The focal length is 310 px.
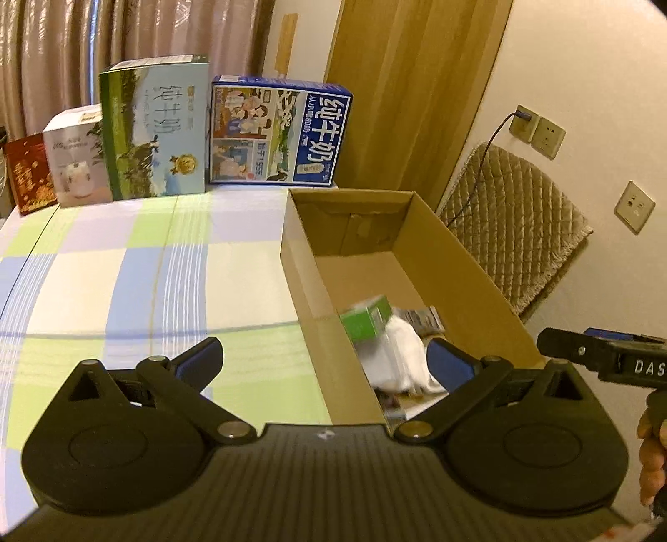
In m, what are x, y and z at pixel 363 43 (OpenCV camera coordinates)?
(0.086, -0.505, 0.580)

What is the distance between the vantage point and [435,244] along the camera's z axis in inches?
17.92

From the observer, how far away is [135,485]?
0.123 feet

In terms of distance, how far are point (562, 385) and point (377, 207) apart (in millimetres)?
432

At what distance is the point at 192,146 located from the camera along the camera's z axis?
52.3 centimetres

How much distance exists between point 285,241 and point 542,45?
85.6 centimetres

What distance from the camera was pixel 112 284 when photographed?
39.3 centimetres

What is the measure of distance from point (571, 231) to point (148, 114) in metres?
0.892

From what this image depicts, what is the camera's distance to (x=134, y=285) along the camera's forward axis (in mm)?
404

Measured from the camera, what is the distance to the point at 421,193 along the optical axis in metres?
0.971

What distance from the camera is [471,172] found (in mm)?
807

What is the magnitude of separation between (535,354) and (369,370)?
0.196 m

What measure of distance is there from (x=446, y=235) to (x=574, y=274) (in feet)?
1.558

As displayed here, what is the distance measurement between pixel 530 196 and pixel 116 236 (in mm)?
910

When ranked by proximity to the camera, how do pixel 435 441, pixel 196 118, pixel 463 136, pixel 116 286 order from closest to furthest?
pixel 435 441 → pixel 116 286 → pixel 196 118 → pixel 463 136

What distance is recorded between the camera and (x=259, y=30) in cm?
108.5

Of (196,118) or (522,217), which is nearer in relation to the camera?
(196,118)

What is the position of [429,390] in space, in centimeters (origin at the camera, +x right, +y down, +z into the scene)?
(12.2, 14.8, 33.2)

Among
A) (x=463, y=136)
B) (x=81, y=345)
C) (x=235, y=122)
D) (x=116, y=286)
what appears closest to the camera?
(x=81, y=345)

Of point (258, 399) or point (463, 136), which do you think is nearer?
point (258, 399)

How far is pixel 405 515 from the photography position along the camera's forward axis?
37mm

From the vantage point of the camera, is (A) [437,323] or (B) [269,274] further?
(B) [269,274]

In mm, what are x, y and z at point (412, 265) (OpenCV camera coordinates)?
(148, 1, 517)
